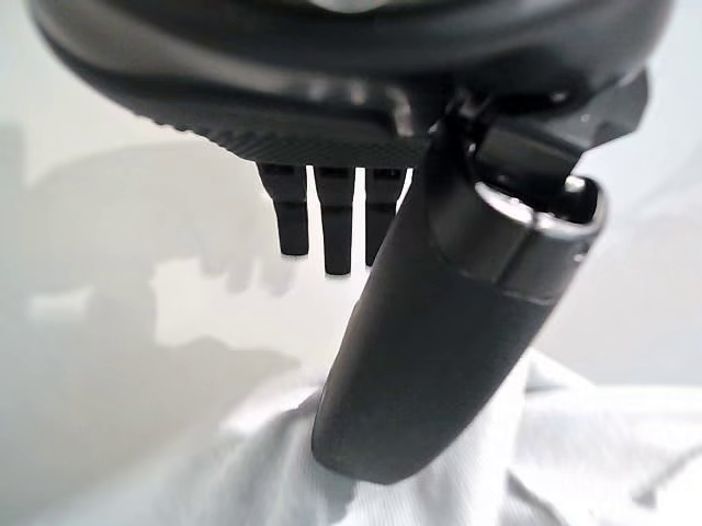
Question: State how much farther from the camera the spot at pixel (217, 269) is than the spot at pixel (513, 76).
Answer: Depth difference is 0.206 m.

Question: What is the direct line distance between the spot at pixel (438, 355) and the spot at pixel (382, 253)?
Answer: Looks like 0.028 m.

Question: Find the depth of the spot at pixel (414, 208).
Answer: The camera is 0.068 m from the spot at pixel (414, 208).

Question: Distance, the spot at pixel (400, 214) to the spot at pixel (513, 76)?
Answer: 0.031 m

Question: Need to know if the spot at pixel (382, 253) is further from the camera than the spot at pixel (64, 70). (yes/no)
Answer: No

